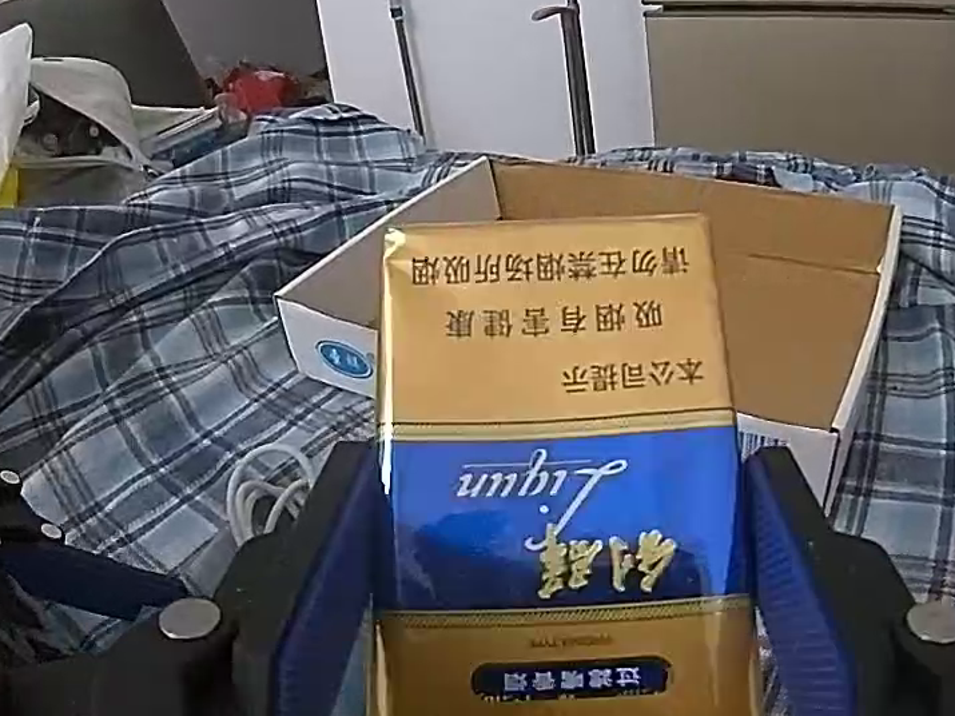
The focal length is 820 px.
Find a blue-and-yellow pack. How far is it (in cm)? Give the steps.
Pixel: (566, 616)
Endpoints: (392, 514), (736, 502)
Size in the image = sqrt((736 - 392)^2 + (514 - 502)^2) = 344 px
Actual size: about 4.6 cm
Distance from the camera = focal length * actual size / size in the image = 820 * 4.6 / 344 = 11.0 cm
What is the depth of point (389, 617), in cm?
10.1
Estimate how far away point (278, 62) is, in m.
3.498
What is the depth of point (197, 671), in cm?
6.4
